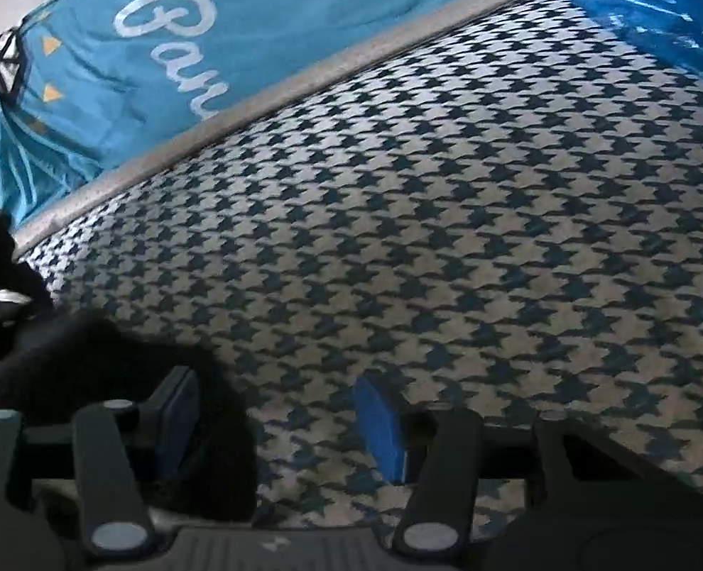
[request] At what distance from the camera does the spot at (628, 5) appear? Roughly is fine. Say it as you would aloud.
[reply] two hundred eighty-one millimetres
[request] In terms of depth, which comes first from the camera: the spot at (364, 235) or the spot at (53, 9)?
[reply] the spot at (364, 235)
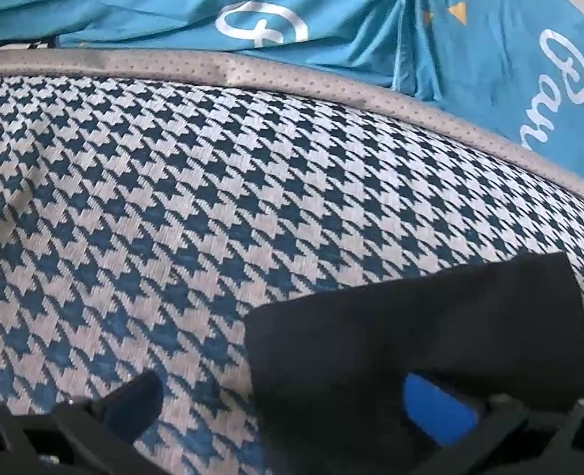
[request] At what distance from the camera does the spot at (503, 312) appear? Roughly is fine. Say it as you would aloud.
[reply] one hundred sixty-five millimetres
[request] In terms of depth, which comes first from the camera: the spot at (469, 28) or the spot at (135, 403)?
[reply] the spot at (135, 403)
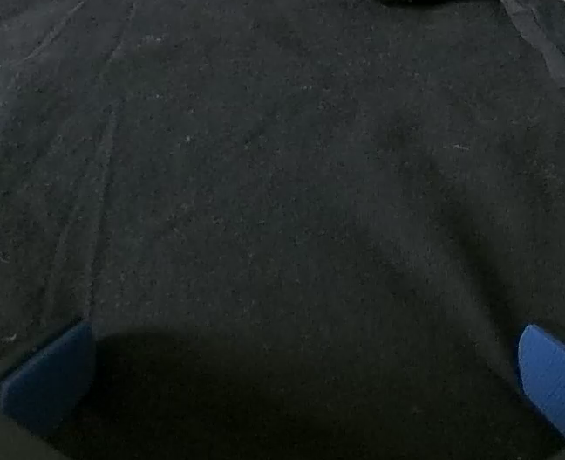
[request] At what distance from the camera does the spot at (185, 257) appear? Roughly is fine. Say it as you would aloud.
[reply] one hundred seventy-two millimetres
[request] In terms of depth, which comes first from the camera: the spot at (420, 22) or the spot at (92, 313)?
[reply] the spot at (92, 313)
